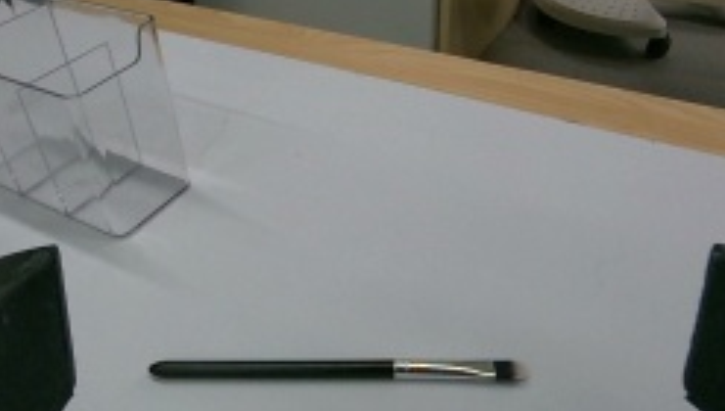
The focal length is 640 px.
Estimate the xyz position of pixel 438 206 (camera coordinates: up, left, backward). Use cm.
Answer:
(-0.1, -4.0, -34.8)

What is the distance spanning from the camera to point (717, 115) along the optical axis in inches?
17.78

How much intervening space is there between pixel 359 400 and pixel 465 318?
0.064 m

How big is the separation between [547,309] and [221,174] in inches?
7.78

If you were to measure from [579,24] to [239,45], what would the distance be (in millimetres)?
1468

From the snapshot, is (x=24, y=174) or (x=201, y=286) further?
(x=24, y=174)

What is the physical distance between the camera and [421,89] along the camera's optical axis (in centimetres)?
44.9

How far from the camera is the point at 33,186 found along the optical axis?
13.58 inches

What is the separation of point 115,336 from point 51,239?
0.088 m

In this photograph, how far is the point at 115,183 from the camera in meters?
0.315

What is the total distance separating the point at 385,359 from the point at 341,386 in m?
0.021

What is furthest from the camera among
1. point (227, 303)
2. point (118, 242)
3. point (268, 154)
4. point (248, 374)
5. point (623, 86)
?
point (623, 86)

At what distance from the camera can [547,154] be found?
1.258 ft

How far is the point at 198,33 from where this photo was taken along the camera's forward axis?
0.583 metres

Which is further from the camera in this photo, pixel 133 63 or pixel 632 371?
pixel 133 63

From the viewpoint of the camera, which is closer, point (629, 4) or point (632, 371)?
point (632, 371)

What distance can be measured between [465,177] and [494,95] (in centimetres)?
13.6

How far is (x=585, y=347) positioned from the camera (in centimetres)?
27.1

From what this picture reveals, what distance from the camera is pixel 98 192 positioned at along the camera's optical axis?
0.312 meters

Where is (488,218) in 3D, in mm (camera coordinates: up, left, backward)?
(-7, -65, -338)

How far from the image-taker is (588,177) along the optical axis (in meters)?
0.365

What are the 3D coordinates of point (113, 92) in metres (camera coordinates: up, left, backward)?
(0.053, 0.117, -0.293)

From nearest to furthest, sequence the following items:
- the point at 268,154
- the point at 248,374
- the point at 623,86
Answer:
the point at 248,374
the point at 268,154
the point at 623,86
